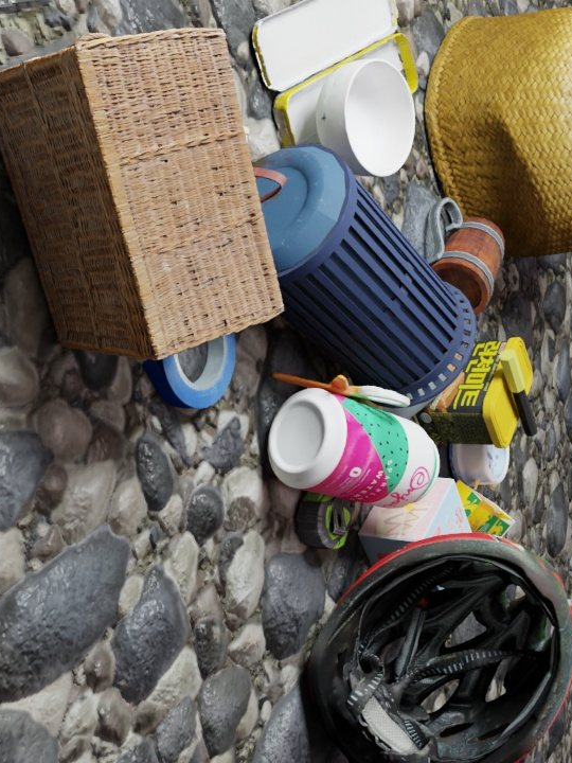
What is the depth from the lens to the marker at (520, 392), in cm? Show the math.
Edge pixels: (509, 348), (533, 435)
Actual size parallel to the image plane ≈ 10.3 cm
Apparent size = √((533 - 509)² + (435 - 348)²) = 90 px
Focal length ≈ 970 px
Depth = focal length × actual size / apparent size = 970 × 10.3 / 90 = 111.0 cm
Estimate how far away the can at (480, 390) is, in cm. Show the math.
Edge pixels: (416, 420), (536, 420)
Actual size parallel to the image plane ≈ 14.0 cm
Apparent size = 536 - 416 = 120 px
Depth = focal length × actual size / apparent size = 970 × 14.0 / 120 = 113.2 cm
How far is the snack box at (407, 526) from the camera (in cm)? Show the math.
Edge pixels: (358, 538), (462, 502)
Actual size parallel to the image plane ≈ 11.7 cm
Apparent size = √((462 - 358)² + (538 - 502)²) = 110 px
Depth = focal length × actual size / apparent size = 970 × 11.7 / 110 = 103.2 cm
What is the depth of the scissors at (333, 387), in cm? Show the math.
Edge pixels: (275, 373), (410, 404)
Actual size parallel to the image plane ≈ 12.5 cm
Apparent size = √((410 - 275)² + (404 - 373)²) = 139 px
Depth = focal length × actual size / apparent size = 970 × 12.5 / 139 = 87.2 cm
